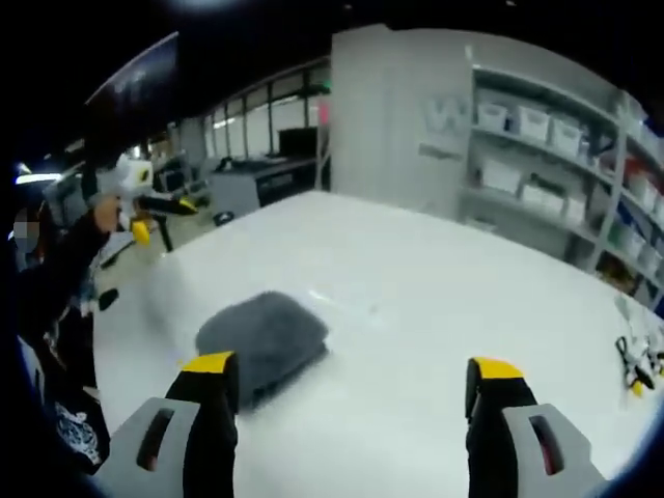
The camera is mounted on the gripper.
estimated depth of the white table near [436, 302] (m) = 0.44
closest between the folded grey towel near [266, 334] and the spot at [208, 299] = folded grey towel near [266, 334]
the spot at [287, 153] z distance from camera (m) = 3.46
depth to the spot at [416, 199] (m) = 2.48
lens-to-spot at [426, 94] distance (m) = 1.80
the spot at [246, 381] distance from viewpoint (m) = 0.23
